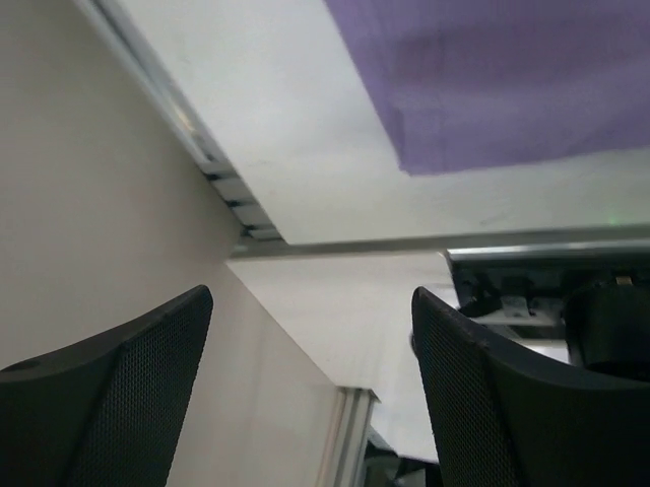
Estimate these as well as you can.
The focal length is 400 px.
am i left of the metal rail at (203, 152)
no
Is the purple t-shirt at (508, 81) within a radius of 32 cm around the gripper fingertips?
yes
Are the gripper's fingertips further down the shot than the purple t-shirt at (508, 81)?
yes
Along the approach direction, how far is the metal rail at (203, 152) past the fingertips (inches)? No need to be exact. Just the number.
6
